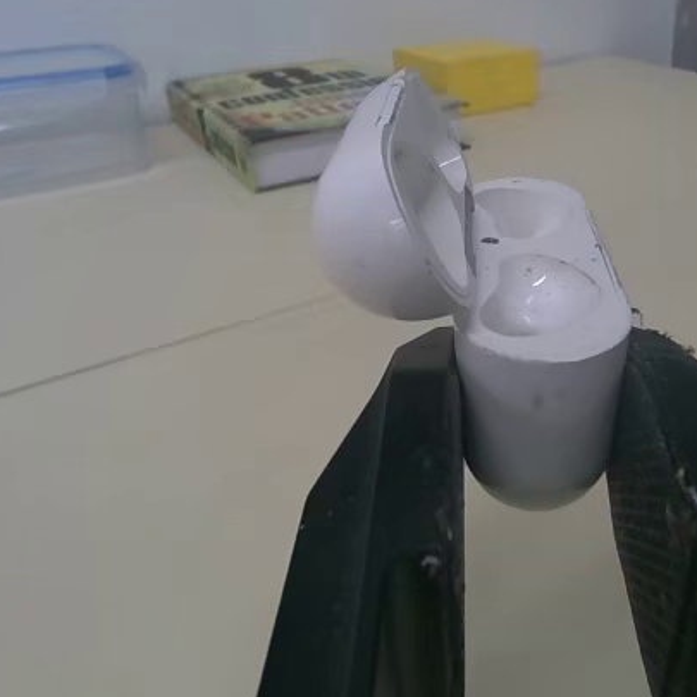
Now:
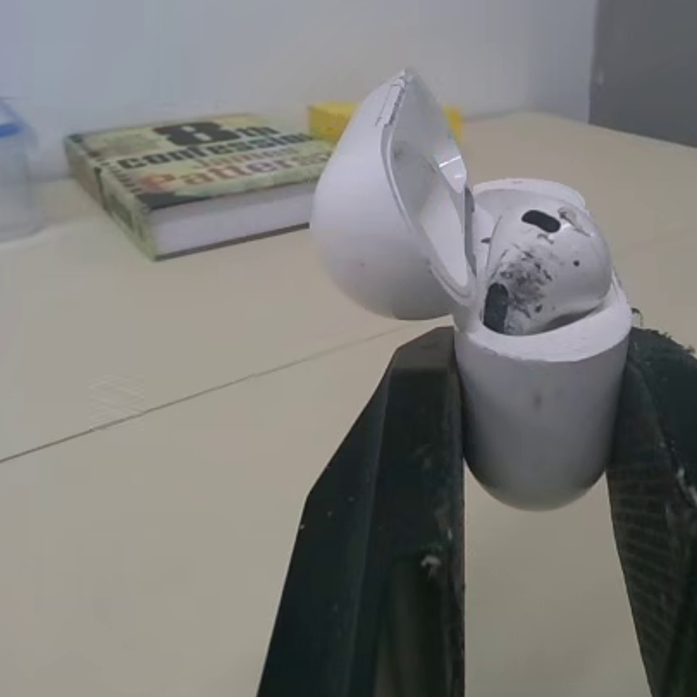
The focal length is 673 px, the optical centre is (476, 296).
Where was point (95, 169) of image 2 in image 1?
[197, 110]
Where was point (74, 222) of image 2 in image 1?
[181, 160]
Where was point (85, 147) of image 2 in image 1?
[186, 91]
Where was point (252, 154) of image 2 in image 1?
[342, 94]
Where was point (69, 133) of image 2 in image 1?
[172, 79]
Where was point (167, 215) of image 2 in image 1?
[268, 149]
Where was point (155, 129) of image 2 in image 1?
[250, 75]
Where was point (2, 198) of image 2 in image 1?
[118, 136]
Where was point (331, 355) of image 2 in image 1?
hidden
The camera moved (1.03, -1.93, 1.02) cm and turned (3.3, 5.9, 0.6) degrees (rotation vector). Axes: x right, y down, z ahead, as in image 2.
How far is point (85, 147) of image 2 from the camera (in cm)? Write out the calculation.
In image 1: (186, 91)
Lens distortion: too large to triangulate
Estimated depth ≈ 51.8 cm
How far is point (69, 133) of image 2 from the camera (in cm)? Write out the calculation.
In image 1: (172, 79)
Lens distortion: too large to triangulate
Estimated depth ≈ 55.3 cm
